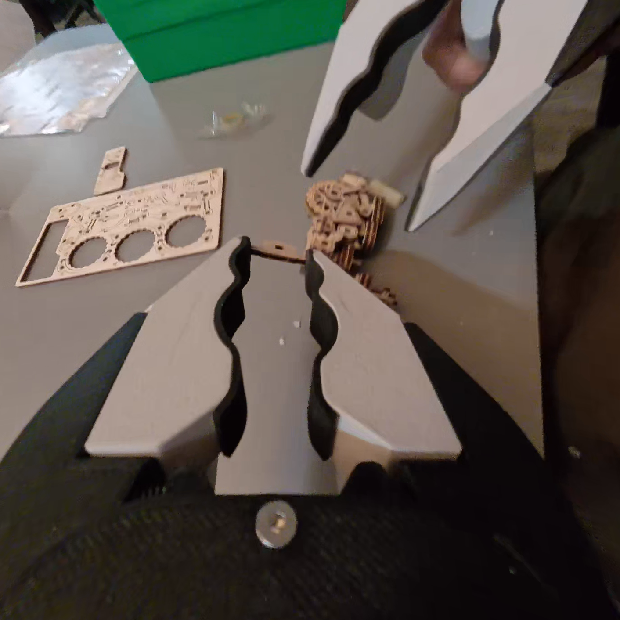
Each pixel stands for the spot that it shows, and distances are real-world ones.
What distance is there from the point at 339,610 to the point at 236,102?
39.6cm

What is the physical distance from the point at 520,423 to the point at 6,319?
1.066 feet

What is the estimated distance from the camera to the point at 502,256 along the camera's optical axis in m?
0.208

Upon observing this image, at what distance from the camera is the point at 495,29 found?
4.98 inches

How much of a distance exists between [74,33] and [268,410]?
29.96 inches

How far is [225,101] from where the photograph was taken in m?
0.348

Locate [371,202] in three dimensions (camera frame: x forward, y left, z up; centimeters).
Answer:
(24.1, -4.1, 7.5)

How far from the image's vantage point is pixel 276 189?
0.875ft

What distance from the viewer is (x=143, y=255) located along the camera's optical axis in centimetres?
25.4

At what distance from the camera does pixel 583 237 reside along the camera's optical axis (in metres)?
0.193

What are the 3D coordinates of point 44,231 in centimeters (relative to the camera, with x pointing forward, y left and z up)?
(28.4, 23.0, 6.9)

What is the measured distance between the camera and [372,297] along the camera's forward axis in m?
0.104

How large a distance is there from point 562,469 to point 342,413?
0.138 m

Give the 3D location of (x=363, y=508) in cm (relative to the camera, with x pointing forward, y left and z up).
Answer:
(5.5, -0.7, -2.9)

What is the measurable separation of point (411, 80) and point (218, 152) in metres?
0.185

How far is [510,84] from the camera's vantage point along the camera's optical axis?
12.4cm

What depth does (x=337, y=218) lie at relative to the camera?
0.200m
